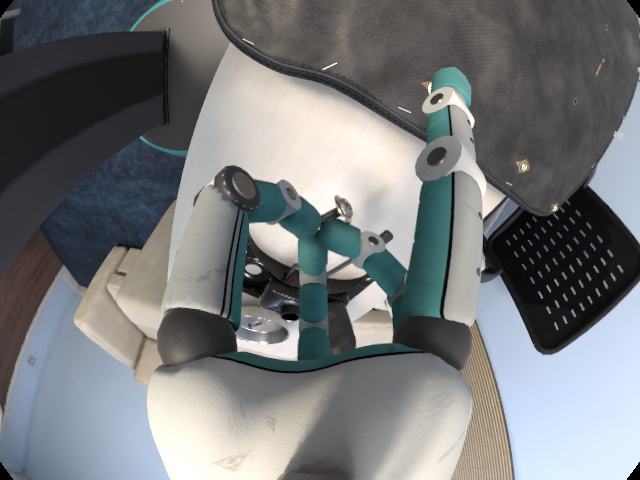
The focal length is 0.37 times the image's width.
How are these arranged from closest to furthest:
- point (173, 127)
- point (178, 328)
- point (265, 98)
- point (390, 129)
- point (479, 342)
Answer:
point (178, 328)
point (265, 98)
point (390, 129)
point (173, 127)
point (479, 342)

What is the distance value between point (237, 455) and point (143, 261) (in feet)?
3.031

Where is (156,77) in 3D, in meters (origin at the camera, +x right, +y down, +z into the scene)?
(-0.451, -0.448, 0.424)

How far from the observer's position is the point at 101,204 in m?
1.025

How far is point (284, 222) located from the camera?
0.360ft

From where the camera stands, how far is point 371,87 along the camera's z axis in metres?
0.155

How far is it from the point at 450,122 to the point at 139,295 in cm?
86.0

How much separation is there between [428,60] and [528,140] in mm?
152

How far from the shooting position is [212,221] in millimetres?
57

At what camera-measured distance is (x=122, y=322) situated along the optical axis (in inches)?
44.54

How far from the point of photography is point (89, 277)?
5.170 feet

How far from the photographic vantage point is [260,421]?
0.099ft

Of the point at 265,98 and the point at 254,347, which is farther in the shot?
the point at 254,347

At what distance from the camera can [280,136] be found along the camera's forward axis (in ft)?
0.804

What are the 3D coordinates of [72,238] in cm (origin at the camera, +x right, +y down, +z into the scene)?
(-212.7, -1.3, 120.6)

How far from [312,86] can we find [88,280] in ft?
9.558

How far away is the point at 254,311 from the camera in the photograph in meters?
0.454

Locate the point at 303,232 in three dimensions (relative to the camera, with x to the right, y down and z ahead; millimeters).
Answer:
(-8, -4, 118)

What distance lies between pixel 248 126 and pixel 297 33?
13.0 centimetres

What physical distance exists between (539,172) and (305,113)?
0.299 metres

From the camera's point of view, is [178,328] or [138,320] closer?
[178,328]

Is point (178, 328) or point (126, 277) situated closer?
point (178, 328)

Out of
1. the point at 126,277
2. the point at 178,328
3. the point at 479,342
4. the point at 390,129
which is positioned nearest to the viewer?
the point at 178,328
